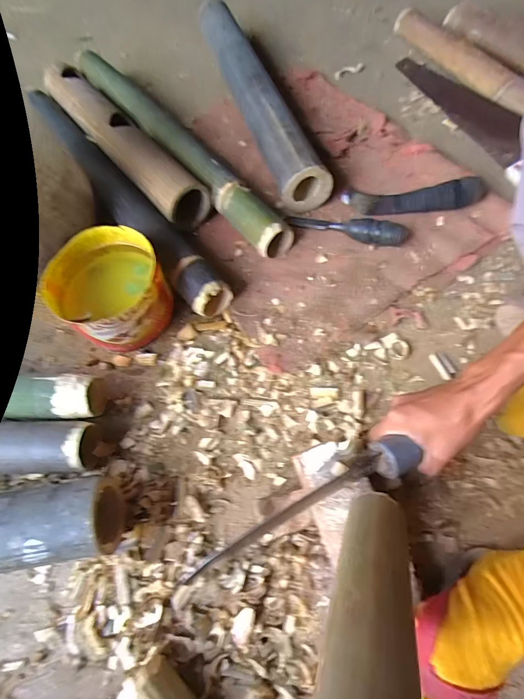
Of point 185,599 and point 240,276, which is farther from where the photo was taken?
point 240,276

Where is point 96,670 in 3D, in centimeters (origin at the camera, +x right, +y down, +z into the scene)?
(-17.1, 33.2, 38.0)

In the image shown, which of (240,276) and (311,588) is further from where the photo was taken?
(240,276)

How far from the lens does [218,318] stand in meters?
0.56

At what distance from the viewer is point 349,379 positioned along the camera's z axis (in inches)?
19.75

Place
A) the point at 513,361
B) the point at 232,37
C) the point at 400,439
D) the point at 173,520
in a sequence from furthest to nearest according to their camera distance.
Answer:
the point at 232,37 → the point at 173,520 → the point at 400,439 → the point at 513,361

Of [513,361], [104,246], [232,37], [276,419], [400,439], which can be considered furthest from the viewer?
[232,37]

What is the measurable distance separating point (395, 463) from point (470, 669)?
0.16m

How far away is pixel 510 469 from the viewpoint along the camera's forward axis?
44.0cm

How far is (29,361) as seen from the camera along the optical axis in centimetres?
53.8

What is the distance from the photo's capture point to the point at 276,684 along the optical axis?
0.37 m

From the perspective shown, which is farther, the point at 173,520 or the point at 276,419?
the point at 276,419

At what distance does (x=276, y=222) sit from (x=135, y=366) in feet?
0.97

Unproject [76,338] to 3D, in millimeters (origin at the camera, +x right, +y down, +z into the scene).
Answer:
(-280, -16, 553)

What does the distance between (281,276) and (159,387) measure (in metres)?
0.25

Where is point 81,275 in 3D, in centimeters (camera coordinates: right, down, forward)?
(-26.5, -10.9, 53.8)

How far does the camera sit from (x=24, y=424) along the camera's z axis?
442 mm

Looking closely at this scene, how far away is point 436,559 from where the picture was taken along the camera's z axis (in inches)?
16.04

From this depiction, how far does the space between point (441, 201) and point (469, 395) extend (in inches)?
14.52

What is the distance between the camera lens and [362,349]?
1.702 ft

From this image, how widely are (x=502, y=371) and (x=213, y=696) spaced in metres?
0.42

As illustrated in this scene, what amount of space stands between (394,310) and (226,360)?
0.834ft

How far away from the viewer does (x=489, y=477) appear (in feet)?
1.44
